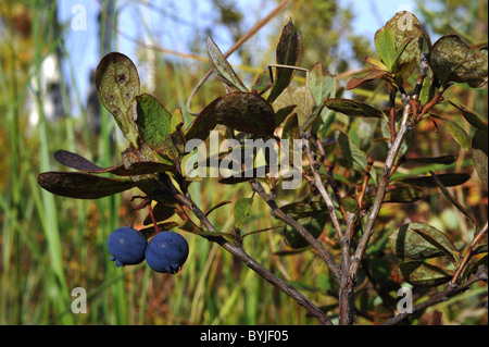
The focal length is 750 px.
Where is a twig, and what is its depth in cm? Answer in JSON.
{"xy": [380, 190], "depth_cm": 15.8}
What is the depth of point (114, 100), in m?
0.156
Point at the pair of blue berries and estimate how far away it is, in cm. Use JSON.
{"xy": [151, 251], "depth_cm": 15.4}
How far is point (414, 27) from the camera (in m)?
0.164
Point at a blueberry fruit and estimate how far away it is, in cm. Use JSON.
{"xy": [166, 252], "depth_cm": 15.3}
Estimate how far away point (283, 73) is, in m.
0.162
